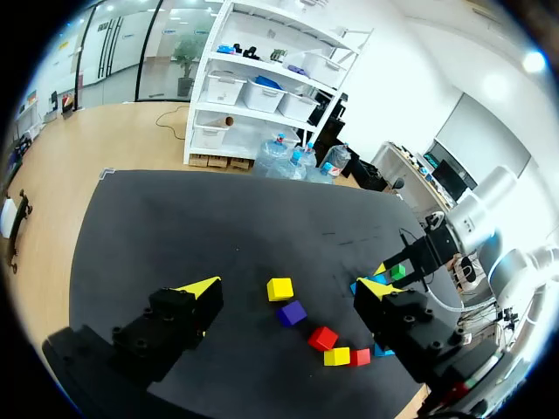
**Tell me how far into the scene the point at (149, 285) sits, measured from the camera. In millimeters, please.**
It's roughly 198 millimeters from the lens.

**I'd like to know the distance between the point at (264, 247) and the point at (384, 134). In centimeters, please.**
Roughly 296.3 centimeters in a straight line.

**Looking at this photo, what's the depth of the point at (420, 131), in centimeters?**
Maybe 241.7 centimeters.

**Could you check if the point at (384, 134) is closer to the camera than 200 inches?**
yes

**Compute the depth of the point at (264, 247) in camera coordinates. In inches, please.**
Depth: 13.1 inches.

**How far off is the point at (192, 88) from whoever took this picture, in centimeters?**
225.6 centimeters.

